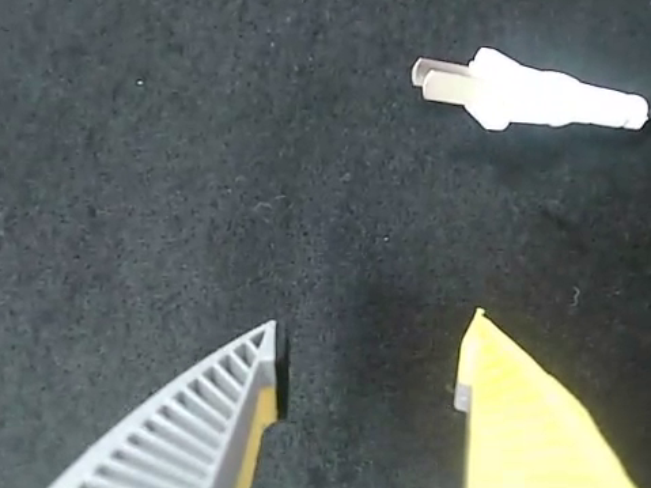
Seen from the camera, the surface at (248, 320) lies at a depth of 15.4cm.
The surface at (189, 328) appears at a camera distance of 15.5cm.
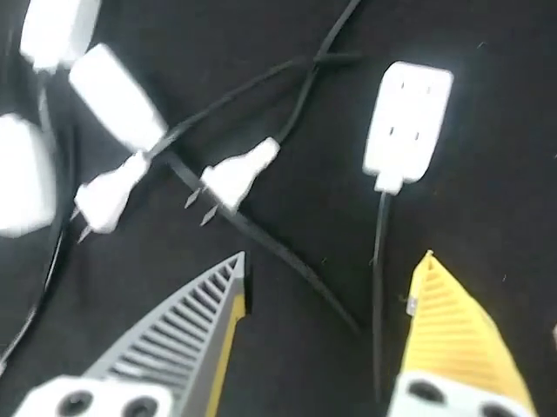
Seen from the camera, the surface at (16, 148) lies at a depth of 20.8cm.
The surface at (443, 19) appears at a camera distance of 22.1cm.
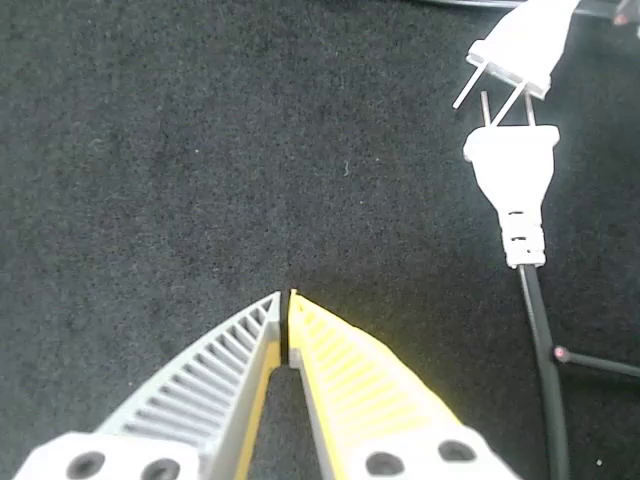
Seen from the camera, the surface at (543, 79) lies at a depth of 12.5cm.
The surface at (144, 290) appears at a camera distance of 13.9cm.
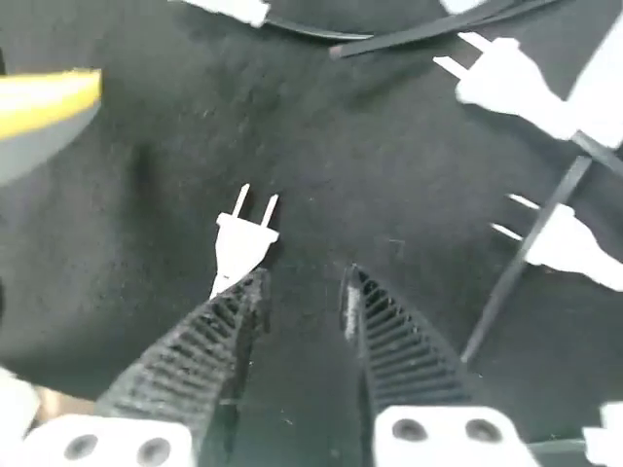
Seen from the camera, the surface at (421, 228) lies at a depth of 17.6cm.
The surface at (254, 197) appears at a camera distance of 18.8cm.
